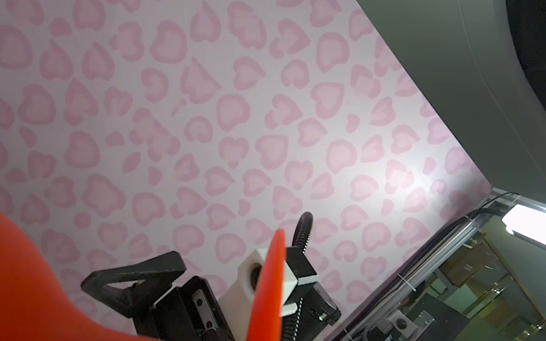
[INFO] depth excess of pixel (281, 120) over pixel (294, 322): 440 mm
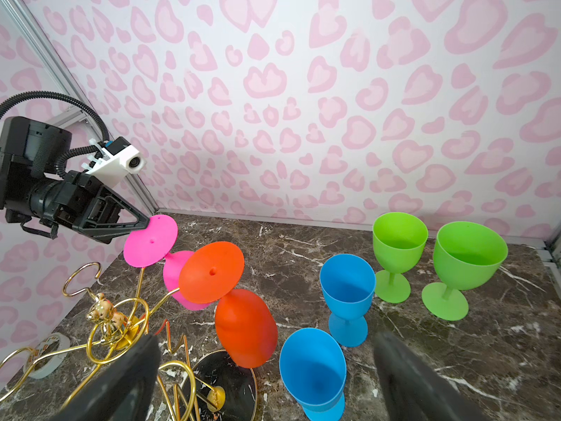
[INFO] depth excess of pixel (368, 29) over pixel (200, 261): 146 mm
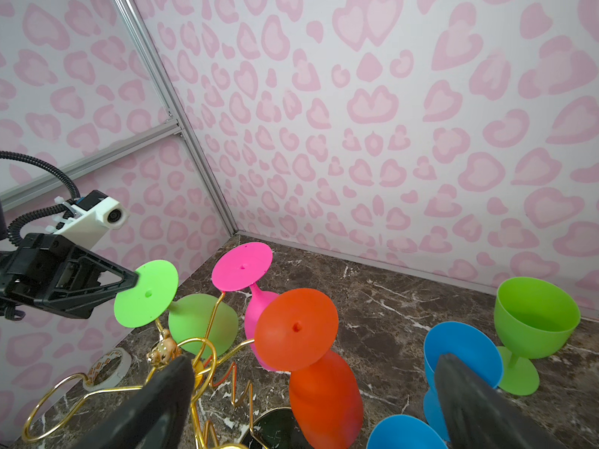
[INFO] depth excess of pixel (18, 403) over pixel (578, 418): 275 mm
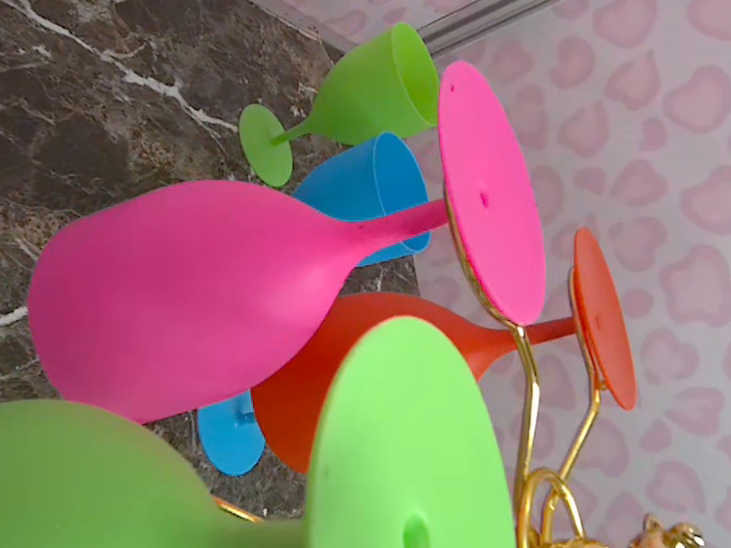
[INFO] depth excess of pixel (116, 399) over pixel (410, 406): 116 mm
